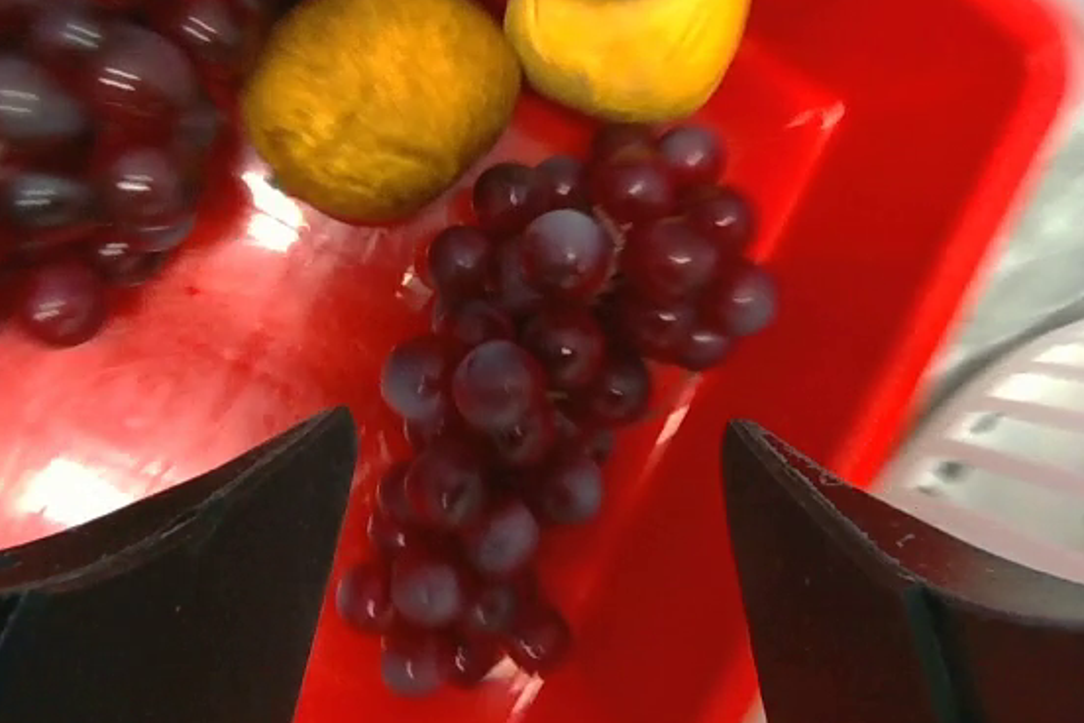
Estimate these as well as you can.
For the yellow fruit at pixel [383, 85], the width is 2.5 inches.
